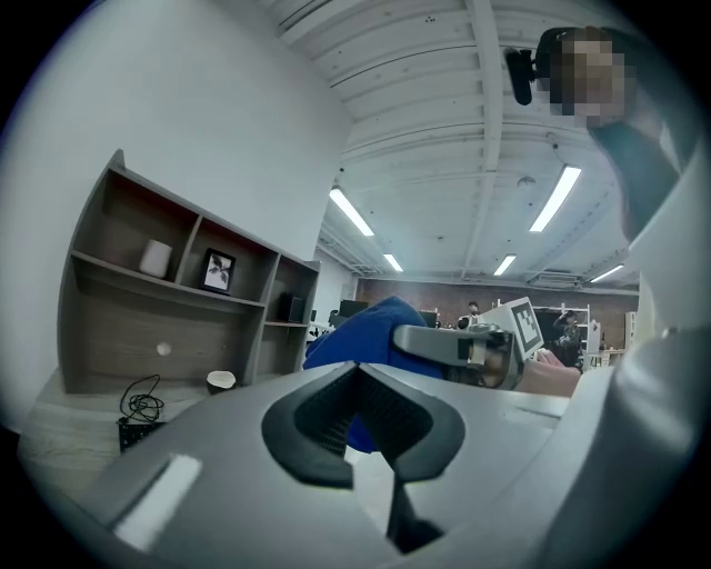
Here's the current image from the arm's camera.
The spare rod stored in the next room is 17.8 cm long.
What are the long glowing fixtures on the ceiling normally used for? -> Lighting the room
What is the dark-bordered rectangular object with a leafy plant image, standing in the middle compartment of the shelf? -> A picture frame
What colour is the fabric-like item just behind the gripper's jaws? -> It is blue.
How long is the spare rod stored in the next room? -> 17.8 cm
What is the distance between the camera and the spot at (357, 339) in cm? Just the number. -> 15.5
